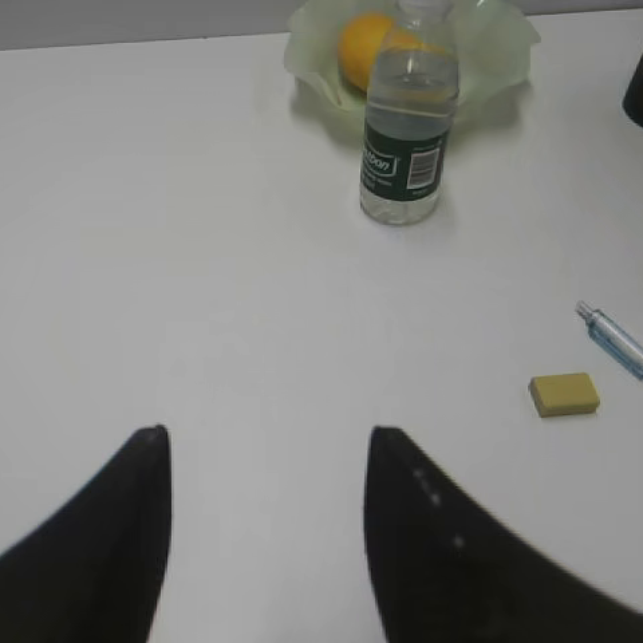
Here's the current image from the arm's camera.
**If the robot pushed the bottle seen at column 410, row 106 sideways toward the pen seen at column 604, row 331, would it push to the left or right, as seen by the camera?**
right

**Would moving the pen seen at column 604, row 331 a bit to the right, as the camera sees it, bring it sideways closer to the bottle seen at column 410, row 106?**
no

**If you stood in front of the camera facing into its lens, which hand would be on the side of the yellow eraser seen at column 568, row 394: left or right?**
left

